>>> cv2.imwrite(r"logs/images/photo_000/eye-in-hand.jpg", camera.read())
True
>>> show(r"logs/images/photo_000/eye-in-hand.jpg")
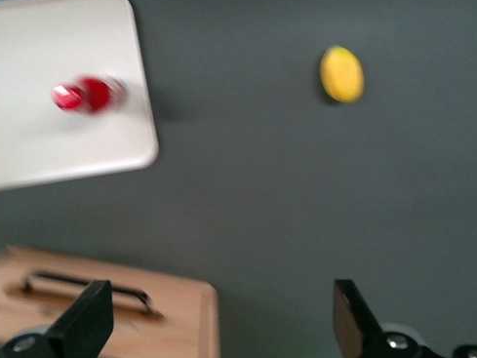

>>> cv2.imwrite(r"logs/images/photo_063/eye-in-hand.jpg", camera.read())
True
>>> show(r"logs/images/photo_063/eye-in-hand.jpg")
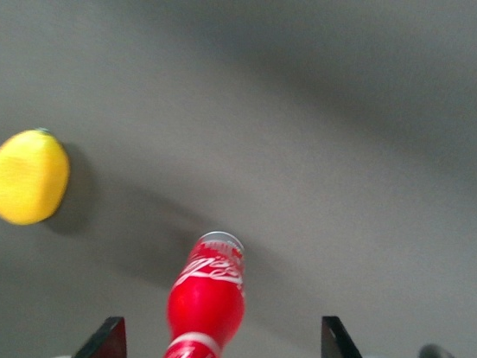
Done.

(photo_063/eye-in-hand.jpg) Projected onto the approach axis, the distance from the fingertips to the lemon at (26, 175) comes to 111 millimetres.
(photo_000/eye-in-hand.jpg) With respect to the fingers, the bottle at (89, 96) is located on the left.
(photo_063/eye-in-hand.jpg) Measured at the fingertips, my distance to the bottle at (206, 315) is 19 millimetres.
